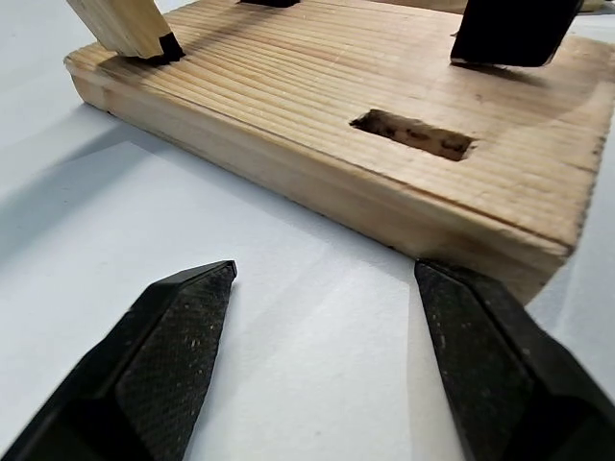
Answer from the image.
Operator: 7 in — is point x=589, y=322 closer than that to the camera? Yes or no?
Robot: Yes.
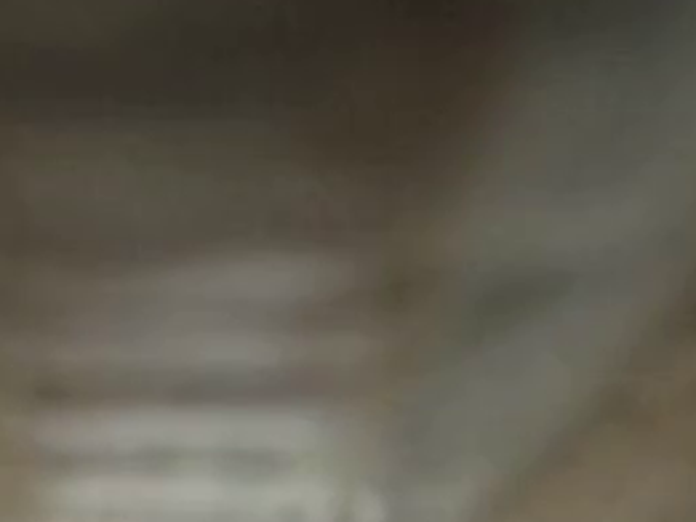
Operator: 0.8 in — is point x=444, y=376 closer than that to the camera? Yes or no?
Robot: No.
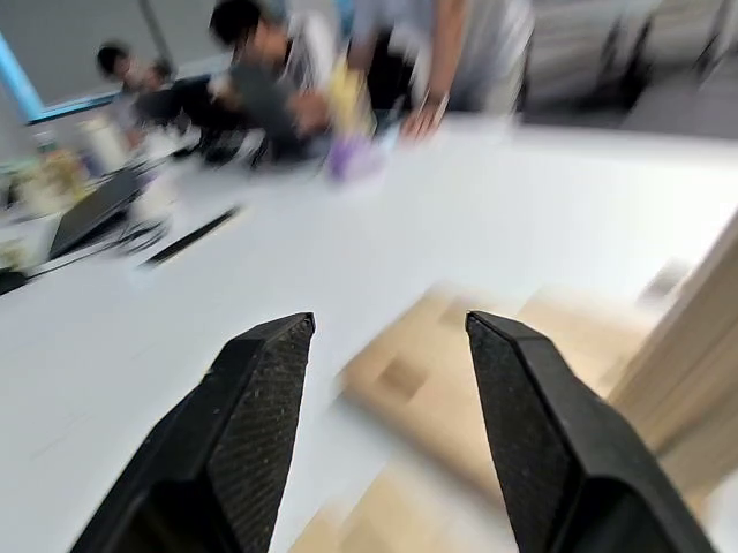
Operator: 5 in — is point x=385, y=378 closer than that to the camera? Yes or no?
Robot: No.
